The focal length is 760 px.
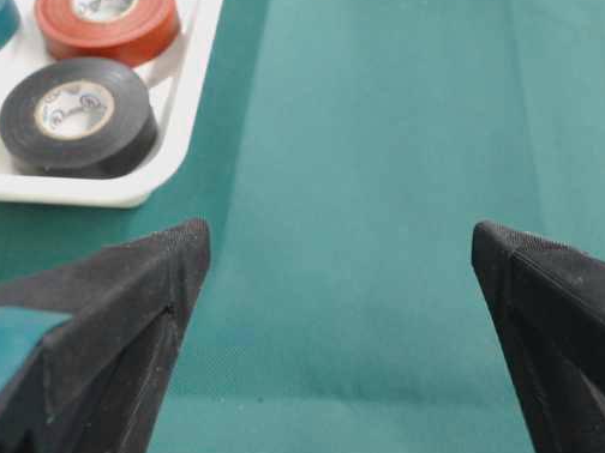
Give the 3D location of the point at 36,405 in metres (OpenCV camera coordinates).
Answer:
(-0.034, 0.023, 0.099)

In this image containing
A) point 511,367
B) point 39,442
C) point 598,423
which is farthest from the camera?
point 511,367

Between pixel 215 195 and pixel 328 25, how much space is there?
0.433 feet

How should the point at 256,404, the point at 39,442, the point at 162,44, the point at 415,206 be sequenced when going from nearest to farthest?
the point at 39,442, the point at 256,404, the point at 415,206, the point at 162,44

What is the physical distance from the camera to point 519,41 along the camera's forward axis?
0.415 metres

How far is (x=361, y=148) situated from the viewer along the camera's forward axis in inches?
14.69

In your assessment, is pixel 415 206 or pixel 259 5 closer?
pixel 415 206

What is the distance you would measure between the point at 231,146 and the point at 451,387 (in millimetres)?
158

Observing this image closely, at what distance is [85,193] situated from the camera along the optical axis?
0.309 metres

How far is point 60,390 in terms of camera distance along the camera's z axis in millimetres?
103

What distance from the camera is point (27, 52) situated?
0.414 metres

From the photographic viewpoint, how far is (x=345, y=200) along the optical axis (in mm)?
355

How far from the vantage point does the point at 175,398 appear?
0.985 feet

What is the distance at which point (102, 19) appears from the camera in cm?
42.7

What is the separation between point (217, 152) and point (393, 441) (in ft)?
0.534

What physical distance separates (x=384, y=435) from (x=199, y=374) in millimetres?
76

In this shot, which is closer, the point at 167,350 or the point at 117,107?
the point at 167,350

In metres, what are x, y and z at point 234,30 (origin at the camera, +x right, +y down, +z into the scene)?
(-0.038, -0.109, 0.424)

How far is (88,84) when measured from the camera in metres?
0.375

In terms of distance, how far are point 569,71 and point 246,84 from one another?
171 millimetres

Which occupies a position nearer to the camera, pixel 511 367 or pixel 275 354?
pixel 511 367

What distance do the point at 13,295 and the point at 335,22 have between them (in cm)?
34.3

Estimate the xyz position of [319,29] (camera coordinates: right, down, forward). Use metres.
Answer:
(0.010, -0.110, 0.424)
